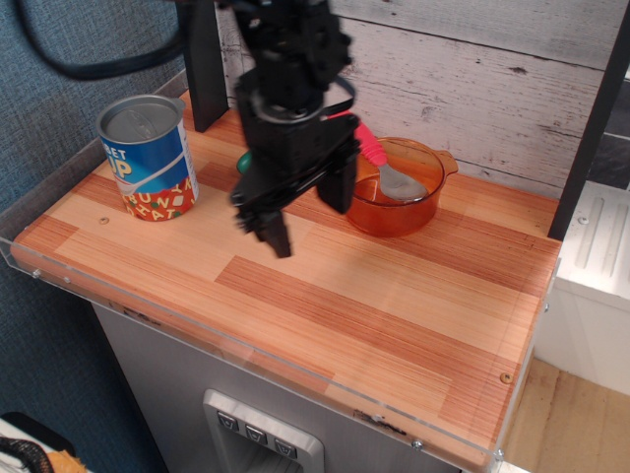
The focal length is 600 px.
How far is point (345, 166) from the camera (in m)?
0.385
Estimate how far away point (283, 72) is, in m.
0.306
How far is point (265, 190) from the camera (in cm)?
35.1
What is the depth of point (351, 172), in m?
0.395
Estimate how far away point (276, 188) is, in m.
0.374
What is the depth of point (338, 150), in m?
0.387
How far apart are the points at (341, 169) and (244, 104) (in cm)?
7.8
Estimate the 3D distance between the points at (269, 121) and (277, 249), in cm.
9.3
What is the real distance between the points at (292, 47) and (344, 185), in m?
0.118
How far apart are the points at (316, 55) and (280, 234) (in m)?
0.120
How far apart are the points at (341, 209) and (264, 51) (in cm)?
14.6
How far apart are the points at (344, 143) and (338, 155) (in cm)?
0.9
